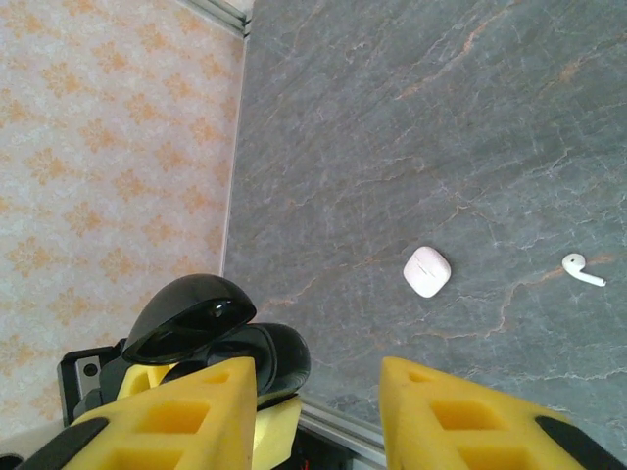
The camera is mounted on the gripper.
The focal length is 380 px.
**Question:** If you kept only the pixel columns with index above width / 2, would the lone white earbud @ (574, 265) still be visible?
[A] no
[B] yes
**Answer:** [B] yes

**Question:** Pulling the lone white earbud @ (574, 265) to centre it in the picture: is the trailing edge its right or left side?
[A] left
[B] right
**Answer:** [B] right

